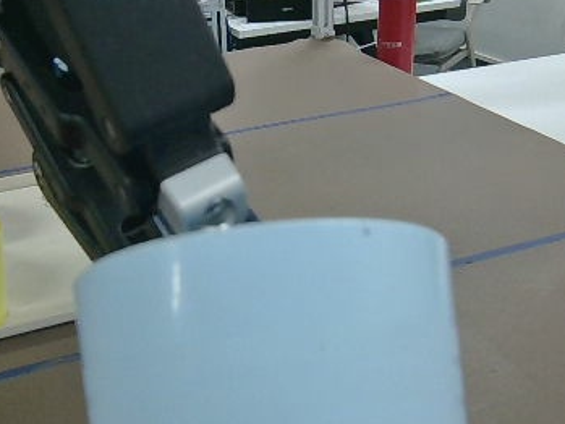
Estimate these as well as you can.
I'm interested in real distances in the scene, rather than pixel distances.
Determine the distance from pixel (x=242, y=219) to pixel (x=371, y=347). 0.068 meters
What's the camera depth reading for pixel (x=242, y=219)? 0.185 meters
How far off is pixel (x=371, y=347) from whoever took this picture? 0.124 meters
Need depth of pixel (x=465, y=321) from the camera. 0.594 meters
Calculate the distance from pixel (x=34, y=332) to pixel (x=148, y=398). 0.500 meters
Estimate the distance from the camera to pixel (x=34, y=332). 0.588 meters
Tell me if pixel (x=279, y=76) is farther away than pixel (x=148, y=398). yes
